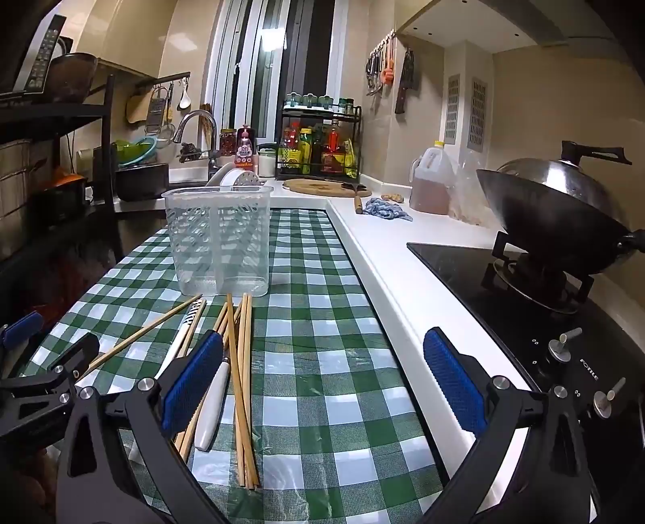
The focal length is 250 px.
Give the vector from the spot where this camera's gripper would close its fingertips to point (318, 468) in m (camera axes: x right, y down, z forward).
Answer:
(-0.004, 0.122, 0.015)

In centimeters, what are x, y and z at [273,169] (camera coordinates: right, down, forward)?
(-24.7, -47.8, 118.1)

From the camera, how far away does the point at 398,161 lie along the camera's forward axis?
84.7 cm

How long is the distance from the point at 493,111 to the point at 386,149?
0.475 meters

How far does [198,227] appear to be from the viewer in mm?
298

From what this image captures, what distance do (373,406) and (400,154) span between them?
868 mm

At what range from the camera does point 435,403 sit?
15.9 cm

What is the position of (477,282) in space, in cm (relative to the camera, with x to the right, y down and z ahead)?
(23.5, 2.8, 32.0)

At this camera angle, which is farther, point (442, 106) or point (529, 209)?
point (442, 106)

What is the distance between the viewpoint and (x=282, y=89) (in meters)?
1.134

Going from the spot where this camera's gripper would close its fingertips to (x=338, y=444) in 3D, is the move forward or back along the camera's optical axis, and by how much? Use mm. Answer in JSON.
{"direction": "forward", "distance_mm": 36}

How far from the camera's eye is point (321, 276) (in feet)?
1.382

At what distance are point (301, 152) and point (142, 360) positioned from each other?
110.4 cm

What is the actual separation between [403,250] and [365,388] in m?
0.269

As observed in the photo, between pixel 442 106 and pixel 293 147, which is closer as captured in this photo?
pixel 442 106

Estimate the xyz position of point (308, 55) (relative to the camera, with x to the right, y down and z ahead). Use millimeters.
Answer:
(-80, -1200, 1045)

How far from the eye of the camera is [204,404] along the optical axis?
0.174 metres

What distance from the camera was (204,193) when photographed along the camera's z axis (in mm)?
279

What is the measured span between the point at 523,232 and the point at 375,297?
25.0cm

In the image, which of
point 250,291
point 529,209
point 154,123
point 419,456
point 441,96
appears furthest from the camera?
point 154,123

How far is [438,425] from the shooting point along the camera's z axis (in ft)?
0.489

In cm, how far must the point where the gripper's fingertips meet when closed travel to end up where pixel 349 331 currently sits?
17.9

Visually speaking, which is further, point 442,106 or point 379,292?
point 442,106

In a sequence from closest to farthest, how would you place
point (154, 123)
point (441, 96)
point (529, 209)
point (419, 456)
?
point (419, 456) < point (529, 209) < point (441, 96) < point (154, 123)

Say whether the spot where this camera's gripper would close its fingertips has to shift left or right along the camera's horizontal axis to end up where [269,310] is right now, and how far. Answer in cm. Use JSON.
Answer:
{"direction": "left", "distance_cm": 7.2}

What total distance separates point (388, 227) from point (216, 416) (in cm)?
49.2

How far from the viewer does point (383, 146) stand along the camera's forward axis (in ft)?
2.833
